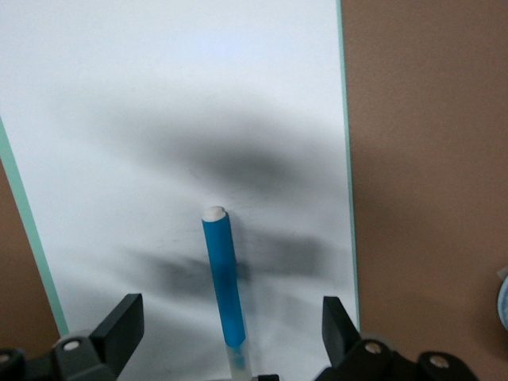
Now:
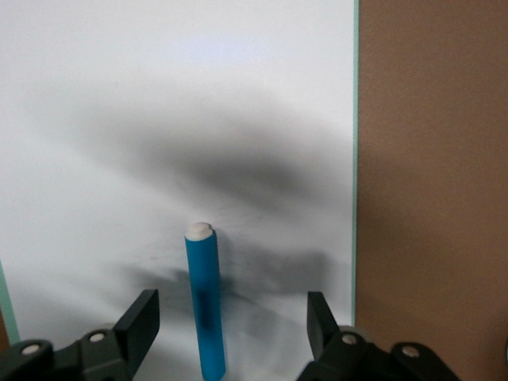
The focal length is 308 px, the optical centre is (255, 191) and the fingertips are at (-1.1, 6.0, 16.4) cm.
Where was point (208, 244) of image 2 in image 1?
[222, 225]
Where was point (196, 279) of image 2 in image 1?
[214, 257]
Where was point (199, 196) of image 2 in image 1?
[211, 183]
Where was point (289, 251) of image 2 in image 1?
[294, 231]
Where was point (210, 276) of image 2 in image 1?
[227, 253]
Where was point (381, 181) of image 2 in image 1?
[372, 171]
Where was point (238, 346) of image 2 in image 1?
[255, 316]
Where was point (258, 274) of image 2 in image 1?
[268, 250]
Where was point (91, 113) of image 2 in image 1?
[109, 113]
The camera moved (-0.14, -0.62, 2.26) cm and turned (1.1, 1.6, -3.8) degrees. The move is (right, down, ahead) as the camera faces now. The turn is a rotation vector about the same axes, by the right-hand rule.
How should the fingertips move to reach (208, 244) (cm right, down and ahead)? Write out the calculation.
Match in image 1: (222, 225)
Lens distortion: small, but the shift is too small to rely on once the turn is undone
Depth by eye ≈ 16.9 cm
Right of the camera = (x − centre x) × depth ÷ focal length = (208 − 255) × 16.9 ÷ 308 = -2.6 cm
Down from the camera = (y − centre y) × depth ÷ focal length = (244 − 191) × 16.9 ÷ 308 = 2.9 cm
Offset = (right, down, depth) − fingertips = (-2.6, 2.9, 16.9) − (-1.1, 6.0, 16.4) = (-1.5, -3.1, 0.5) cm
Is that point where the fingertips would close? no
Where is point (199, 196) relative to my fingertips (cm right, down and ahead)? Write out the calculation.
Match in image 1: (211, 183)
Lens distortion: small
With the camera's turn undone = (211, 183) rotated by (-1.1, -1.6, 3.8) degrees = (203, 186)
Parallax in y = 186 − 196 = -10 px
Pixels from centre = 186 − 191 = -5 px
Depth = (focal length × move down − pixels from centre × move ahead) ÷ parallax = (308 × (-0.62) − (-5) × 2.26) ÷ (-10) = (-190.96 − (-11.3)) ÷ (-10) = -179.66 ÷ (-10) = 18.0 cm
Right of the camera = (x − centre x) × depth ÷ focal length = (199 − 255) × 18.0 ÷ 308 = -3.3 cm
Down from the camera = (y − centre y) × depth ÷ focal length = (196 − 191) × 18.0 ÷ 308 = 0.3 cm
Offset = (right, down, depth) − fingertips = (-3.3, 0.3, 18.0) − (-1.1, 6.0, 16.4) = (-2.2, -5.7, 1.6) cm
Is that point where the fingertips would close? no
